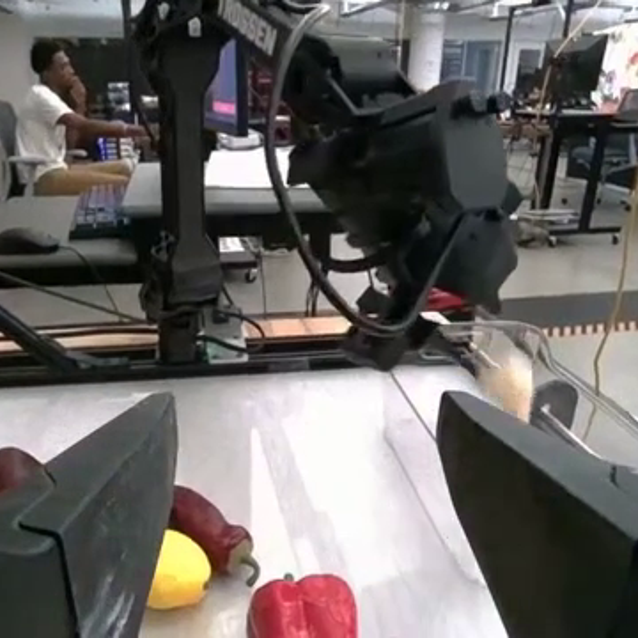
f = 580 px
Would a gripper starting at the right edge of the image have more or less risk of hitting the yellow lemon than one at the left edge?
Less
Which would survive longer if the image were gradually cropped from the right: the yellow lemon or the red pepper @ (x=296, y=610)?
The yellow lemon
